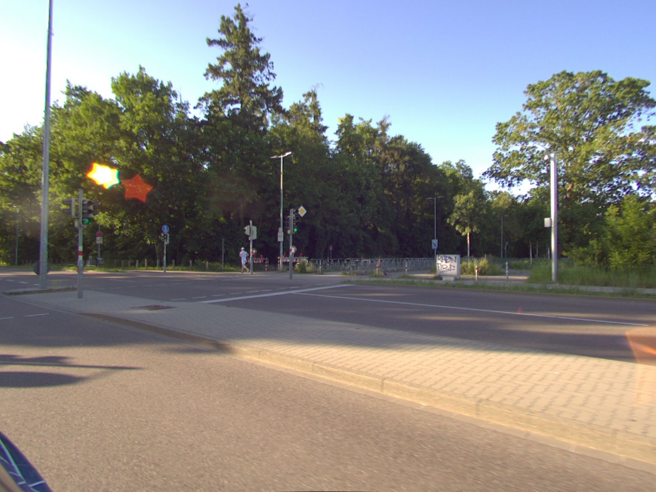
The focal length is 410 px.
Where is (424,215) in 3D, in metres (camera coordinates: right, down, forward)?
(17.53, -5.34, 74.29)

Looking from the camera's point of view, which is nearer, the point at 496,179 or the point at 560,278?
the point at 560,278

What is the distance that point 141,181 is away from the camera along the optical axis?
1433 inches

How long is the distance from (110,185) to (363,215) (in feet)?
92.2

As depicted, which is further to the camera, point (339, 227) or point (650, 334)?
point (339, 227)

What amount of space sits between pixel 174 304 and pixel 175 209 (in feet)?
101

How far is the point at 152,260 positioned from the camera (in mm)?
44126

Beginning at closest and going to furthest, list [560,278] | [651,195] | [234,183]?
[560,278] < [234,183] < [651,195]

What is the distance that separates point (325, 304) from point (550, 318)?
5554 mm

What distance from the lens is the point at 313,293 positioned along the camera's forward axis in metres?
14.3

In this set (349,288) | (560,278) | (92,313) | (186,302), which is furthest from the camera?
(560,278)

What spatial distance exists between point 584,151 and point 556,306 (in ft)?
152

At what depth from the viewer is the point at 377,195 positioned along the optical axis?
5936cm

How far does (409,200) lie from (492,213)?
37.1m

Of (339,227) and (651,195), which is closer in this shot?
(339,227)

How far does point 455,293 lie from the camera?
13725 millimetres

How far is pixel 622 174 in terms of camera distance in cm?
5066

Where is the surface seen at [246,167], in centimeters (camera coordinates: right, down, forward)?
(-716, -672, 3592)

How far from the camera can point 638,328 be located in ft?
24.1

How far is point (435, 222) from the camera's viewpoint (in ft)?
238

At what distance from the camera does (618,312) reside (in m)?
9.39

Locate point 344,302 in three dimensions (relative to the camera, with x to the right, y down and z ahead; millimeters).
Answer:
(483, 1595, 11832)

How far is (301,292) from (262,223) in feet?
92.4
